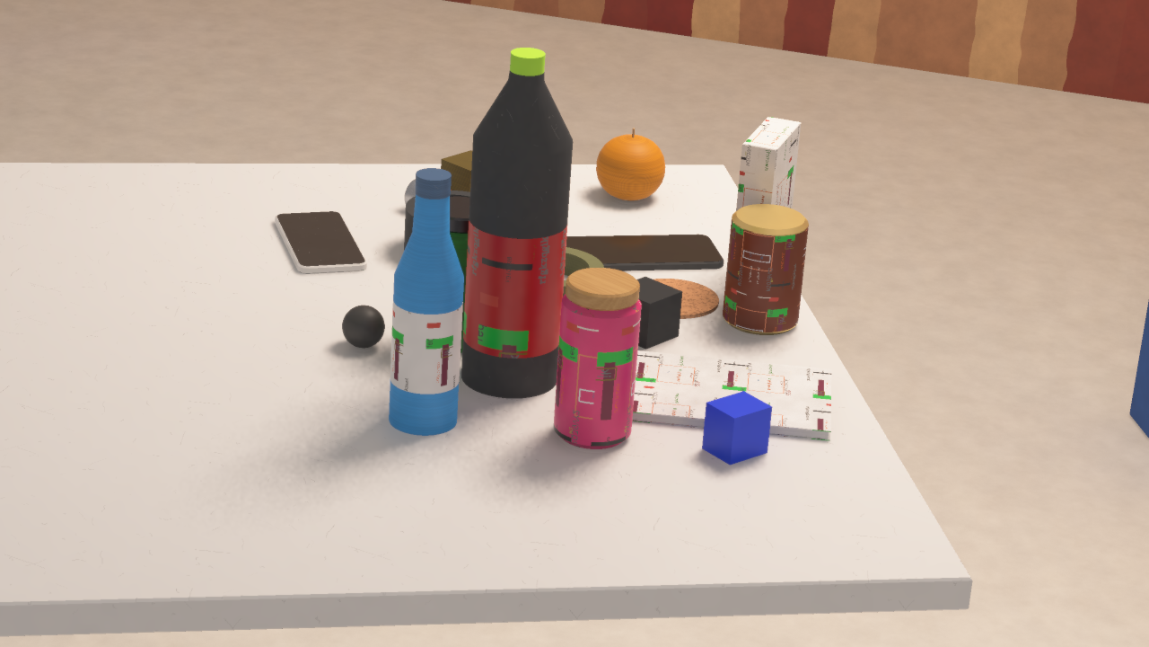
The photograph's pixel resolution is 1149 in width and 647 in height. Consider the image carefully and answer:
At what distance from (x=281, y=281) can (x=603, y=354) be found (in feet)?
1.519

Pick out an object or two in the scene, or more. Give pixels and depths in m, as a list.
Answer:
- bottle [427,316]: 2.167 m
- ball [363,326]: 2.346 m

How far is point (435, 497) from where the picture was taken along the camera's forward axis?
6.922ft

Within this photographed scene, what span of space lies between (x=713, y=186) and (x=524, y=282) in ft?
2.024

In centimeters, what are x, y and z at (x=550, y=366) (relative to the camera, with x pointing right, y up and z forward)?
(-2.2, -3.9, 230.0)

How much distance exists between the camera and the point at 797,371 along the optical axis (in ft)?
7.744

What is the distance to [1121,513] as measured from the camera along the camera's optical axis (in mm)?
3759

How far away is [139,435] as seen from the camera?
7.148ft

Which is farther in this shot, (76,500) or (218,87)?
(218,87)

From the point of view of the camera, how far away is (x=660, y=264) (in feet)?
8.480

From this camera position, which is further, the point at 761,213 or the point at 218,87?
the point at 218,87

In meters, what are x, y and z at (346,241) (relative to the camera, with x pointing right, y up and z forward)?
(-0.232, 0.083, 2.585)

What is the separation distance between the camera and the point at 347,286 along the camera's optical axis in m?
2.501

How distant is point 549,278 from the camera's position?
225.7 centimetres

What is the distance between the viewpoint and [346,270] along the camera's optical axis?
99.64 inches

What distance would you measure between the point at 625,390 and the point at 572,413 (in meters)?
0.050

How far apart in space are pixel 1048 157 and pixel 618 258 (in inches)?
108.66

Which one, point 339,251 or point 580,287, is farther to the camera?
point 339,251
